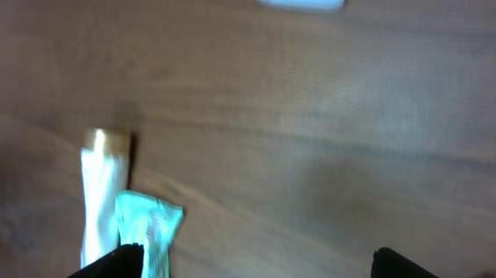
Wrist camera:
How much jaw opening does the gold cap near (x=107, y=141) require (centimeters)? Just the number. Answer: 2.7
